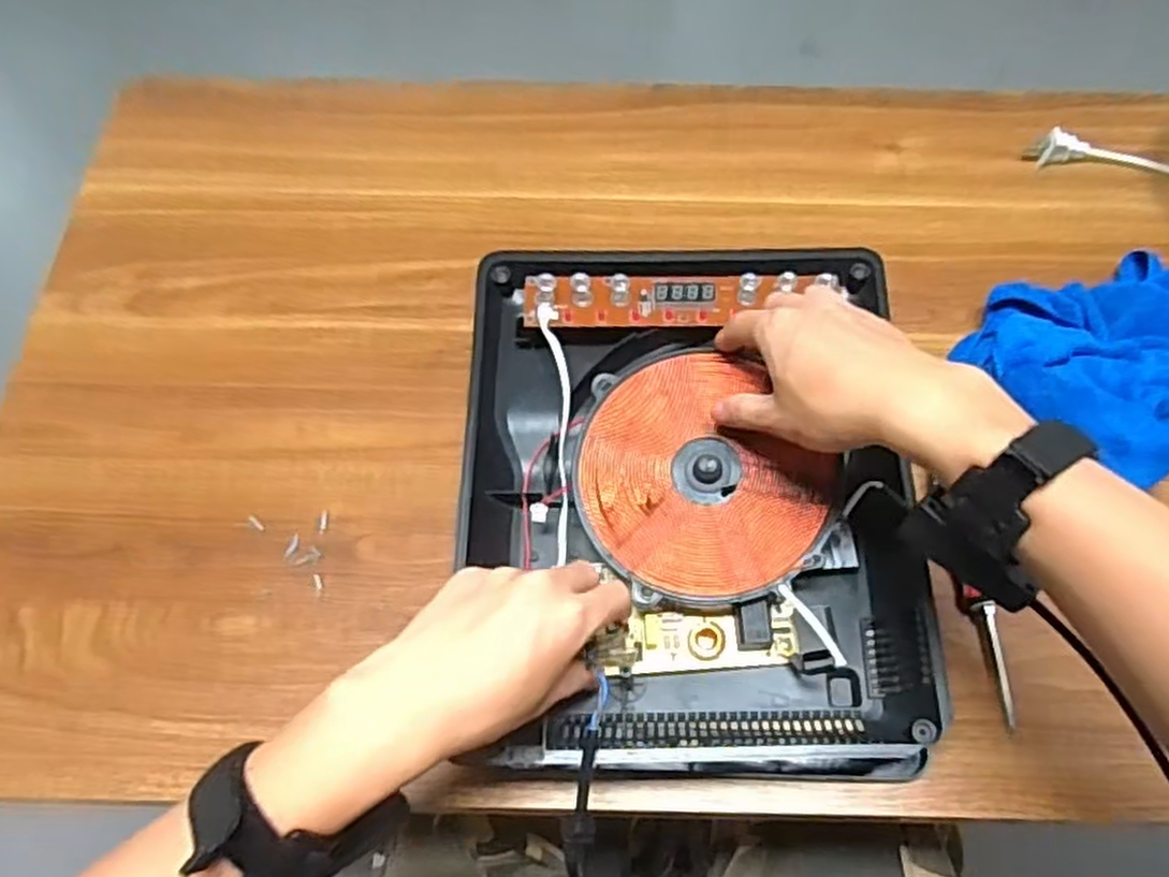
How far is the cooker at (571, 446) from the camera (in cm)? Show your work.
Opposite edges: (699, 252), (699, 779)
Real size ≈ 32.8 cm
Size in pixels = 779 − 252 = 527 px
Focal length ≈ 840 px
Depth = focal length × real size ÷ size in pixels = 840 × 32.8 ÷ 527 = 52.3 cm
